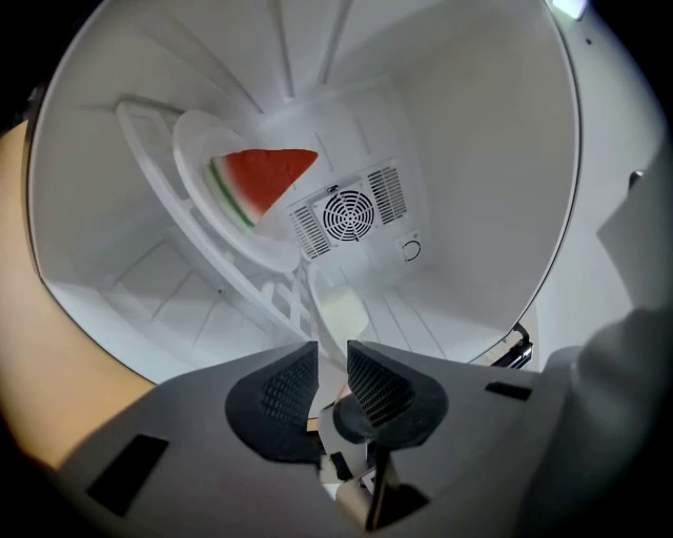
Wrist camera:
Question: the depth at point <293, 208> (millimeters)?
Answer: 225

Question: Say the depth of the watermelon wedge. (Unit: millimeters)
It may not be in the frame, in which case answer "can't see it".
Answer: 94

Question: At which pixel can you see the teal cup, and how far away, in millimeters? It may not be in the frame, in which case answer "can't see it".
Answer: can't see it

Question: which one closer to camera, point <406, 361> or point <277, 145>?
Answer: point <406, 361>

